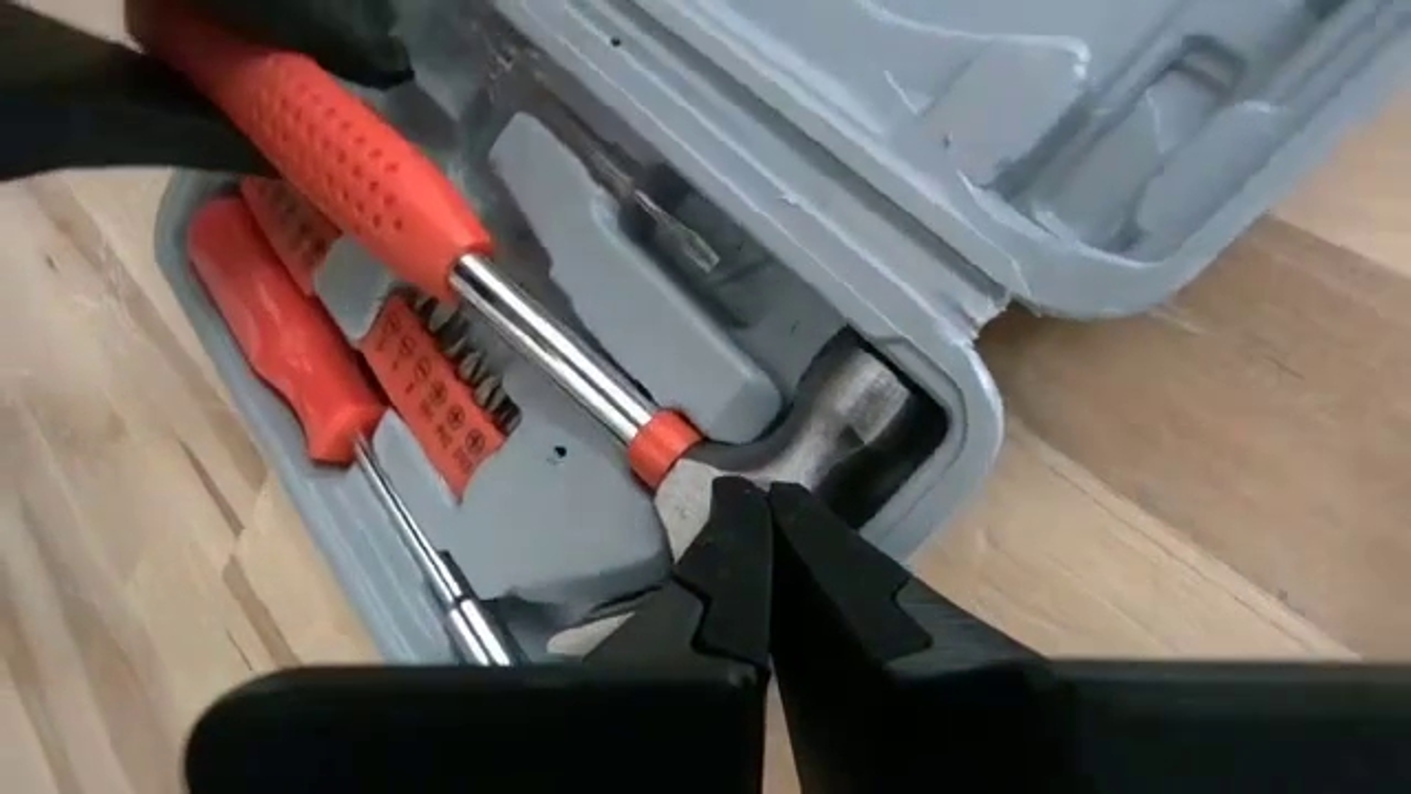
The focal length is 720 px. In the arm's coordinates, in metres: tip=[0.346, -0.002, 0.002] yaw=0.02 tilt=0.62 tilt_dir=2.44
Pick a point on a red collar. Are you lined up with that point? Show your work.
Red collar: at (660, 451)
Going straight down, the gripper lands at: (809, 512)
Offset right in the picture ≈ -0.017 m
Offset up in the picture ≈ 0.010 m
Picture right, in the arm's axes = (cos(yaw), sin(yaw)) = (cos(0.02), sin(0.02)) = (1.000, 0.020)
Picture up, in the arm's axes = (-sin(yaw), cos(yaw)) = (-0.020, 1.000)
Move = offset right × picture right + offset up × picture up = -0.017 × (1.000, 0.020) + 0.010 × (-0.020, 1.000) = (-0.017, 0.010) m
Goal = tip + move = (0.346, -0.002) + (-0.017, 0.010) = (0.329, 0.008) m
Distance to move = √((-0.017)² + 0.010²) = 0.01972 m
Lined up (within 0.02 m)? 0.01972 < 0.02, so yes
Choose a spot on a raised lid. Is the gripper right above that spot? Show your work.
Raised lid: at (1103, 133)
Going straight down, the gripper lands at: (809, 512)
Offset right in the picture ≈ 0.045 m
Offset up in the picture ≈ 0.054 m
Picture right, in the arm's axes = (cos(yaw), sin(yaw)) = (cos(0.02), sin(0.02)) = (1.000, 0.020)
Picture up, in the arm's axes = (-sin(yaw), cos(yaw)) = (-0.020, 1.000)
Move = offset right × picture right + offset up × picture up = 0.045 × (1.000, 0.020) + 0.054 × (-0.020, 1.000) = (0.044, 0.055) m
Goal = tip + move = (0.346, -0.002) + (0.044, 0.055) = (0.390, 0.053) m
Distance to move = √(0.044² + 0.055²) = 0.070 m
Lined up (within 0.02 m)? 0.070 ≥ 0.02, so no
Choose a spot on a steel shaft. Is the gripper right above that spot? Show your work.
Steel shaft: at (552, 351)
Going straight down, the gripper lands at: (809, 512)
Offset right in the picture ≈ -0.036 m
Offset up in the picture ≈ 0.026 m
Picture right, in the arm's axes = (cos(yaw), sin(yaw)) = (cos(0.02), sin(0.02)) = (1.000, 0.020)
Picture up, in the arm's axes = (-sin(yaw), cos(yaw)) = (-0.020, 1.000)
Move = offset right × picture right + offset up × picture up = -0.036 × (1.000, 0.020) + 0.026 × (-0.020, 1.000) = (-0.037, 0.025) m
Goal = tip + move = (0.346, -0.002) + (-0.037, 0.025) = (0.309, 0.023) m
Distance to move = √((-0.037)² + 0.025²) = 0.045 m
Lined up (within 0.02 m)? 0.045 ≥ 0.02, so no
